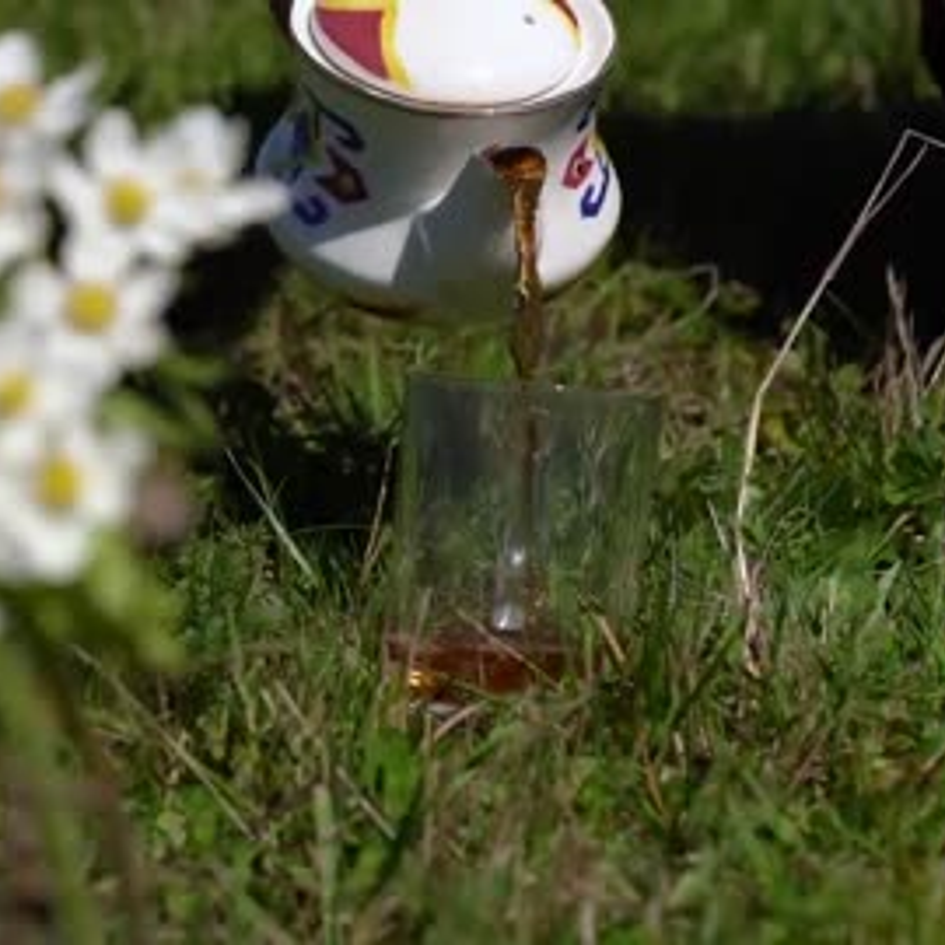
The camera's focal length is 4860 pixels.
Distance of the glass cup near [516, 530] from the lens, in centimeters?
The camera is 143.3 centimeters from the glass cup near [516, 530].
